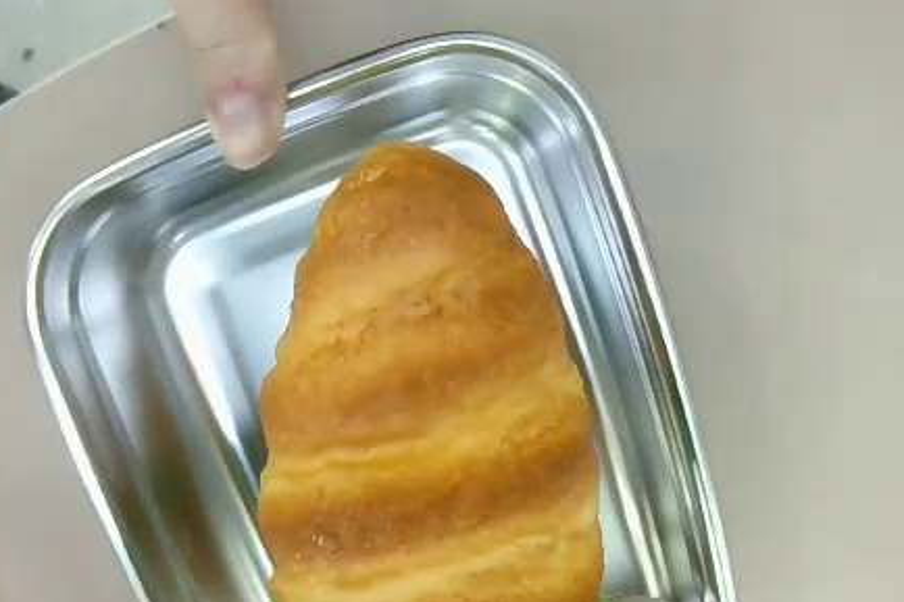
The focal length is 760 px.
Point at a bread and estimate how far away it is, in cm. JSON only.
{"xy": [430, 475], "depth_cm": 9.9}
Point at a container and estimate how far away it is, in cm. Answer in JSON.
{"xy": [130, 246], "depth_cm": 17.4}
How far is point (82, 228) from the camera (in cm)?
15.3
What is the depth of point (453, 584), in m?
0.10
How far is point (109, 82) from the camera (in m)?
0.20
